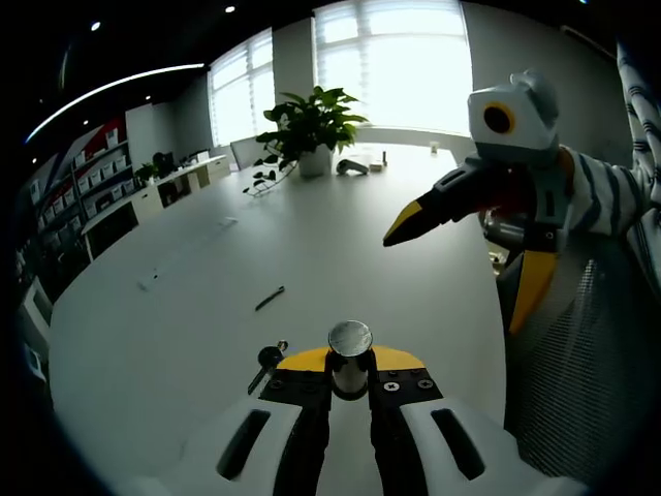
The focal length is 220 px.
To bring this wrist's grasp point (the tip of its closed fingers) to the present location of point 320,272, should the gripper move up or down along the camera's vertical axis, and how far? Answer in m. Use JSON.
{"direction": "up", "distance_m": 0.028}

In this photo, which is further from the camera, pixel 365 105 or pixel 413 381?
pixel 365 105

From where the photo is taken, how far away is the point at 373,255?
0.352 meters

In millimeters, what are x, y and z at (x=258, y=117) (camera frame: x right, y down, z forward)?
(-1291, -2010, 2613)

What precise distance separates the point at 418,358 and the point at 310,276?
0.620 feet

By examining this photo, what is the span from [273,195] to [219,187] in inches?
16.37

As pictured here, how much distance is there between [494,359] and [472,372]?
0.112ft

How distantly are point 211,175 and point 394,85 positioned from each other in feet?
8.421

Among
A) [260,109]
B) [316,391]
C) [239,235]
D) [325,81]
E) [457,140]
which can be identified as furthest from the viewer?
[260,109]

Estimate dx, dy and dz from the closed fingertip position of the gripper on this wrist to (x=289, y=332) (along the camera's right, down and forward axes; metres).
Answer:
(-0.068, 0.034, 0.118)

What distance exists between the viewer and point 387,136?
6.866 ft

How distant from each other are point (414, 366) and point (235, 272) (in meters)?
0.327

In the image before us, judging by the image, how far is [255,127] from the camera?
107.15 inches

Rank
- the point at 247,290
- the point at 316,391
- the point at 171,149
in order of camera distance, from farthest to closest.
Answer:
the point at 171,149 > the point at 247,290 > the point at 316,391

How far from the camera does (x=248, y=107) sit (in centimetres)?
257.4

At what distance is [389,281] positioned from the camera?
298 millimetres

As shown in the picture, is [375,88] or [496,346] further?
[375,88]

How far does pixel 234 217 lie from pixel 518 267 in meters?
0.627

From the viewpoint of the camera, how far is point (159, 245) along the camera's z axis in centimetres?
43.3

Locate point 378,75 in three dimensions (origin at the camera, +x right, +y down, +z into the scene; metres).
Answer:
(0.359, -1.904, 1.769)

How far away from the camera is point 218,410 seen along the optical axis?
0.144 metres

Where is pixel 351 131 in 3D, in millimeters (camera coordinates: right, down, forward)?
(26, -480, 776)

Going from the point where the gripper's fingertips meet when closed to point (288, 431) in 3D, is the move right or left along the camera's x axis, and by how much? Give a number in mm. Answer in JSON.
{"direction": "left", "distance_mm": 20}

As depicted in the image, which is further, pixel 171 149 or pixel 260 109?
pixel 171 149

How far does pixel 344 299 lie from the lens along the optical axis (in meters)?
0.275

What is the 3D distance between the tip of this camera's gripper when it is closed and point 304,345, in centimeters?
12.1

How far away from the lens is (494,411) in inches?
5.05
